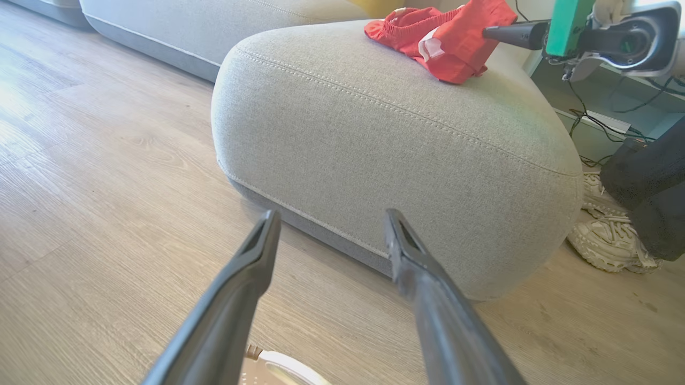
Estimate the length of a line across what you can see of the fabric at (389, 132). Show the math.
Physical size ≈ 52.4 cm
Edge pixels: (225, 60), (576, 215)
Size in pixels = √((576 - 225)² + (215 - 60)²) = 384 px
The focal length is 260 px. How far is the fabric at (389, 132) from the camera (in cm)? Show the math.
Distance = focal length × physical size / size in pixels = 260 × 52.4 / 384 = 35.5 cm
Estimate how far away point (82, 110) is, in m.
0.73
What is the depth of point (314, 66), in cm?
36.5
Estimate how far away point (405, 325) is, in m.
0.47
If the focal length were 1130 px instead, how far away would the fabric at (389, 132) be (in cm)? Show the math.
Distance = focal length × physical size / size in pixels = 1130 × 52.4 / 384 = 154.2 cm
